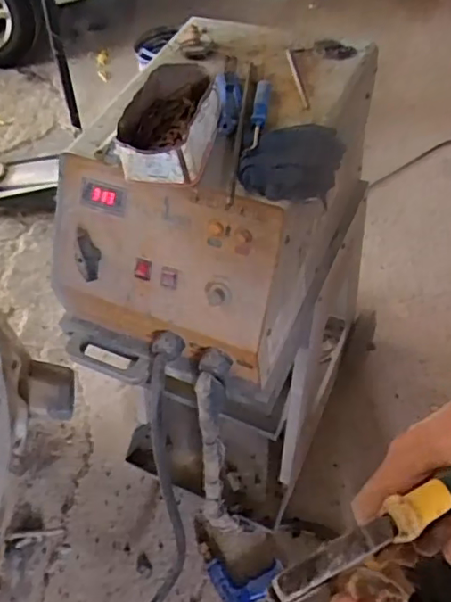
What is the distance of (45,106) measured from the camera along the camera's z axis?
2271mm

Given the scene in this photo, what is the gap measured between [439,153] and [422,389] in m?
0.99

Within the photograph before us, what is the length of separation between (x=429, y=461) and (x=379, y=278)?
56.05 inches

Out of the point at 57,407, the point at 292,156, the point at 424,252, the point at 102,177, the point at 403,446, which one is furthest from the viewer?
the point at 424,252

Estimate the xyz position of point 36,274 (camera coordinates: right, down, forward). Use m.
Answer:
(-0.657, -0.095, 1.922)

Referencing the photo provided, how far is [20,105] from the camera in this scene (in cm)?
230.0

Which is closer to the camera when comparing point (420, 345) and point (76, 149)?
point (76, 149)

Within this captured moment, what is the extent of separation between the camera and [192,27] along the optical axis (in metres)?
0.88

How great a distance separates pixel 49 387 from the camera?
112.5cm

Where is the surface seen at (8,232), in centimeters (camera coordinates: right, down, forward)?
(-78.1, -24.9, 199.0)

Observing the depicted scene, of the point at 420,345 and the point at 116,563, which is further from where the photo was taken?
the point at 420,345

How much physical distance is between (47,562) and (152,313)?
0.91 m

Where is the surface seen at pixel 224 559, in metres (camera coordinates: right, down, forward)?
(-0.002, 0.612, 1.338)

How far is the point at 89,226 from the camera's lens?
0.82 m

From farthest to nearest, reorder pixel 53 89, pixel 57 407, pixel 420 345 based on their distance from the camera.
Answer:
pixel 53 89 > pixel 420 345 > pixel 57 407

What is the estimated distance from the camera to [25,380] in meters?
1.12

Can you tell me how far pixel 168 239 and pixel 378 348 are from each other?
37.44 inches

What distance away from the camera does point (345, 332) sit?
1451 millimetres

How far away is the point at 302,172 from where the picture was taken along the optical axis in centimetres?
69.1

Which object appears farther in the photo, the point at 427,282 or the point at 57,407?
the point at 427,282

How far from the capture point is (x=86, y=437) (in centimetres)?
154.5

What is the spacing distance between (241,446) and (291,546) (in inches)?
10.38

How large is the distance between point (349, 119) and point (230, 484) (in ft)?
2.88
